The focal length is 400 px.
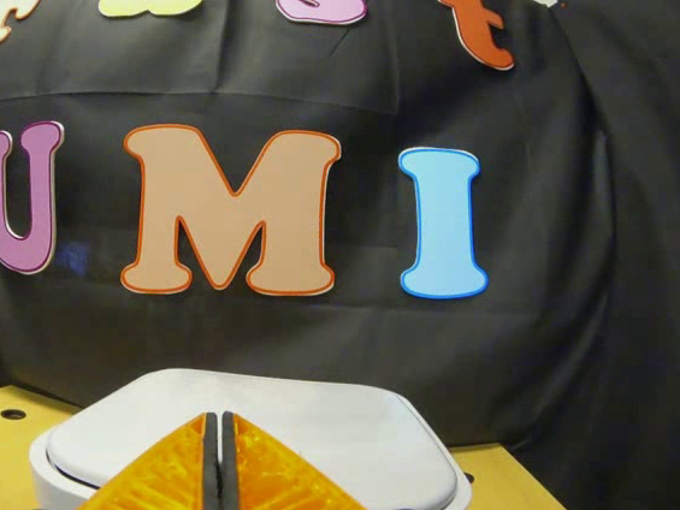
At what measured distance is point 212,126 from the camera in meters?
0.551

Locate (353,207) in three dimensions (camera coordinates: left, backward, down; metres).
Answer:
(-0.024, -0.634, -0.088)

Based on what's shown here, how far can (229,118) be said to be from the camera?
0.559 m

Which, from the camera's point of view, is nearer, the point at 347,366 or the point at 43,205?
the point at 43,205

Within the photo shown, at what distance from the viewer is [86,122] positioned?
49.9 cm

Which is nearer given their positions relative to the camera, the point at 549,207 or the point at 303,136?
the point at 303,136

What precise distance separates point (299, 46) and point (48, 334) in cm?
77.7

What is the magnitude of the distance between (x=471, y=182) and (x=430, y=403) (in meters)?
0.456

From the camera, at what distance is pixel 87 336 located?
0.554m

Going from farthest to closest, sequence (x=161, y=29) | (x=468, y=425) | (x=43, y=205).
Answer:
(x=468, y=425) > (x=161, y=29) > (x=43, y=205)

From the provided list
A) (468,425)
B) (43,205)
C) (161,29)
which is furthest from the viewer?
(468,425)

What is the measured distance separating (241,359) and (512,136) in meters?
0.718

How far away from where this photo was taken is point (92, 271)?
1.738 ft

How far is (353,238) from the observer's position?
0.640m

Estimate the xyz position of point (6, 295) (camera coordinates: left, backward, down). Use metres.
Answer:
(0.615, -0.517, 0.093)

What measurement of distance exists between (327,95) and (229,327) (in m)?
0.475

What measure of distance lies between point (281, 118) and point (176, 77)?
0.200 m

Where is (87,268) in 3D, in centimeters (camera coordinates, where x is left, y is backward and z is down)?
(40.8, -52.7, 2.8)

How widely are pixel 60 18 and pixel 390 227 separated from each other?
82.0 centimetres

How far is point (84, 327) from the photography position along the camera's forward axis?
54.9 cm

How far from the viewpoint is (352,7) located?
2.123ft

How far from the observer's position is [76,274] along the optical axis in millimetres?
525
